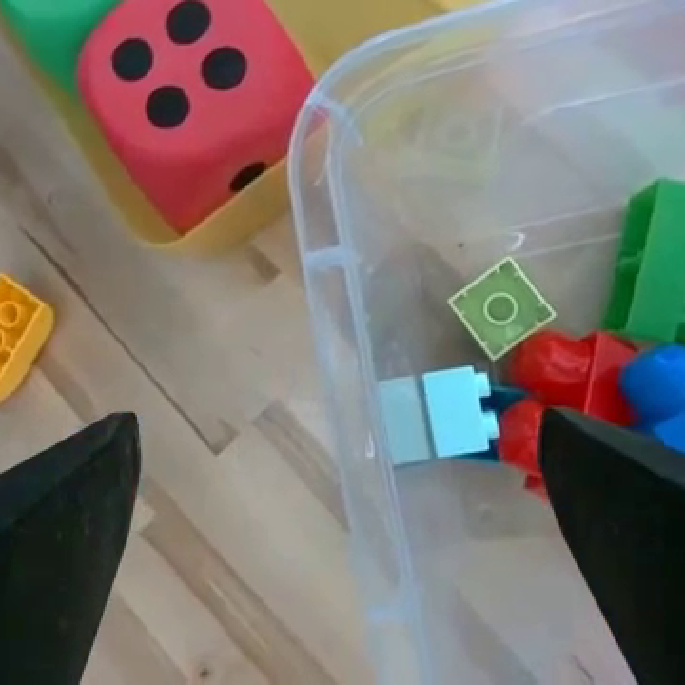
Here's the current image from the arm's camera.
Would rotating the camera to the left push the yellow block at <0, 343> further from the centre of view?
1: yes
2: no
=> 2
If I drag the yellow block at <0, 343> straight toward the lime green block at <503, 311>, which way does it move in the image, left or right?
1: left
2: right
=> 2
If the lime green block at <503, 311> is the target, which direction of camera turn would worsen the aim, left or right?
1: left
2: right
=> 1
